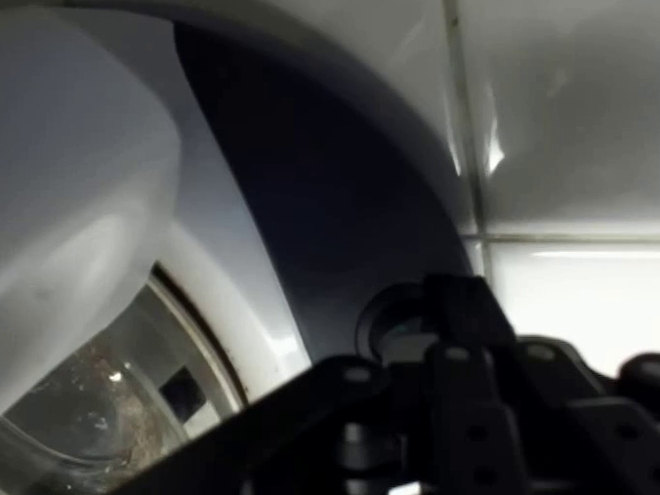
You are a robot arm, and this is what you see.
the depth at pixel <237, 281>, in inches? Pixel <237, 281> sits about 6.4 in away.
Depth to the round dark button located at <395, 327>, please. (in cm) It's about 16.6 cm away.
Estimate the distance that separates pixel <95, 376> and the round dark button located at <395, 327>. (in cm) The distance is about 8.0 cm.
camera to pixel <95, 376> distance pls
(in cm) Depth: 18.7 cm.
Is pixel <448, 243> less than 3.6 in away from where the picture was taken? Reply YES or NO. NO.
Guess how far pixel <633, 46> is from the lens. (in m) About 0.151 m from the camera.
